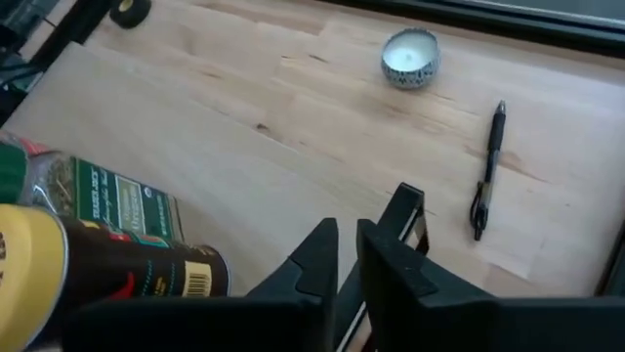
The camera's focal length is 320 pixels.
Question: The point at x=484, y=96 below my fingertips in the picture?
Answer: No.

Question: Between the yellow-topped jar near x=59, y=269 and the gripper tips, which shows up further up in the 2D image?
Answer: The gripper tips.

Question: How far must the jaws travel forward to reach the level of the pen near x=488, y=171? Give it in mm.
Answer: 188 millimeters.

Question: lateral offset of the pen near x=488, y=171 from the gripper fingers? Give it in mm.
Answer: Right 151 millimeters.

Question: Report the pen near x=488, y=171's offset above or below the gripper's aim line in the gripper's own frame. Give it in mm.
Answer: Down 45 millimeters.

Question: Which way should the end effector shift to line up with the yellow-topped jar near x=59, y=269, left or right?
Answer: Left.

